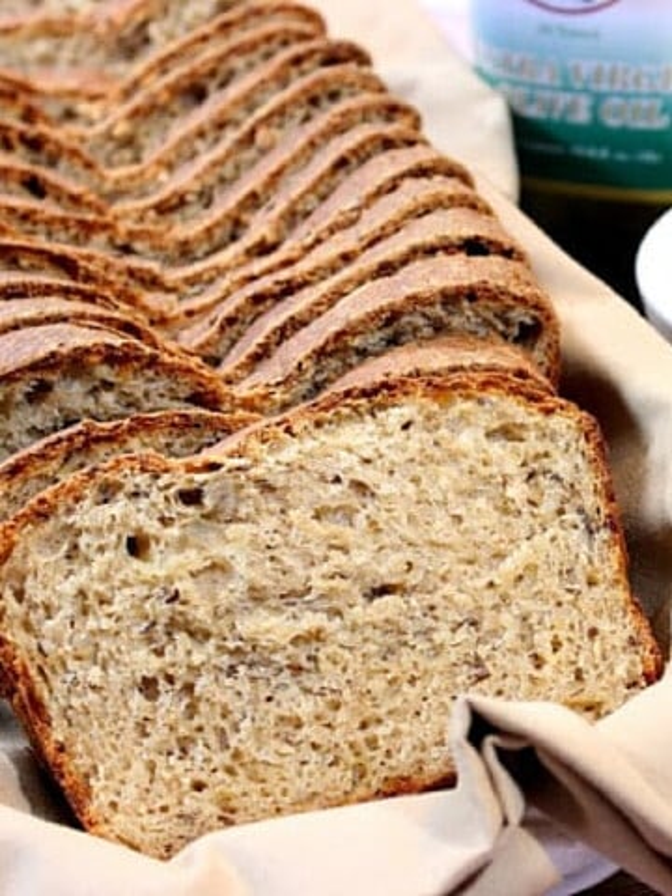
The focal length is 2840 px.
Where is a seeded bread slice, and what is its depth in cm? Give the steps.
Position in the image: (342, 273)
Edge pixels: (189, 348), (473, 210)
Size in the image = √((473 − 189)² + (348 − 210)²) = 316 px
Real size ≈ 6.3 cm
Depth = focal length × real size / size in the image = 2840 × 6.3 / 316 = 56.6 cm
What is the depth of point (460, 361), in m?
0.527
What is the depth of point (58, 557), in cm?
50.0
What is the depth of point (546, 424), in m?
0.515
